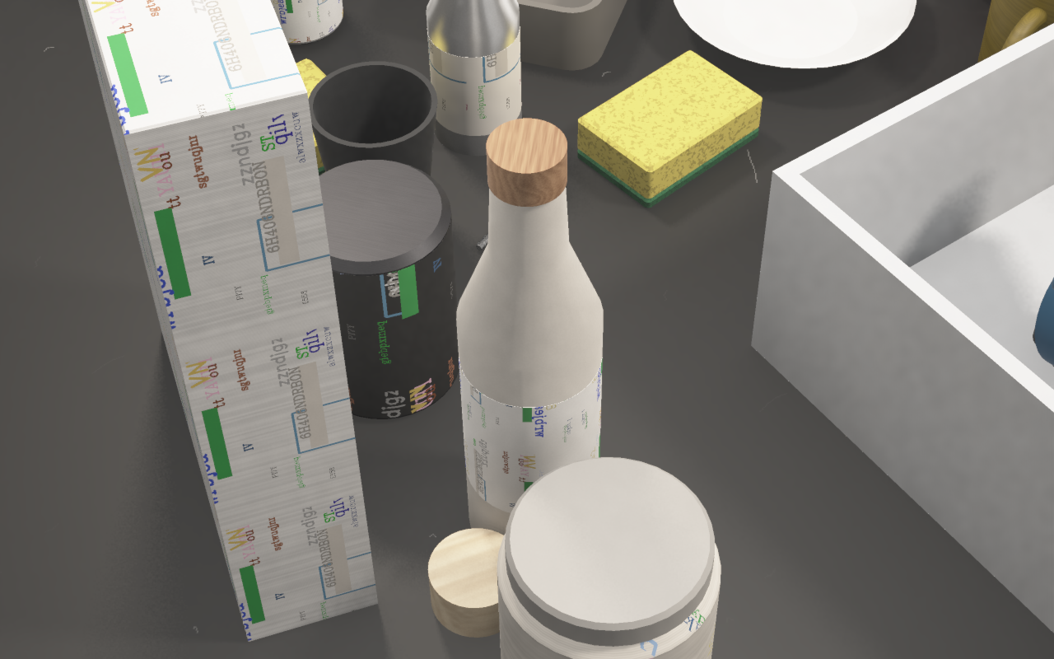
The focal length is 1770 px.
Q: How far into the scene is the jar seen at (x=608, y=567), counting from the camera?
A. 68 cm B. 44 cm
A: A. 68 cm
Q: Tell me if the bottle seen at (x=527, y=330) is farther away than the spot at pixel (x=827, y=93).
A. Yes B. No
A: B. No
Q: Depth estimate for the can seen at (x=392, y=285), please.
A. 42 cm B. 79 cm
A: B. 79 cm
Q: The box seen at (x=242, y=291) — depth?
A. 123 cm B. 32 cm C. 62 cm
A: C. 62 cm
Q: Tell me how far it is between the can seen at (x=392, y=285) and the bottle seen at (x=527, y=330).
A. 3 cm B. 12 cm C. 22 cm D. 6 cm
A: B. 12 cm
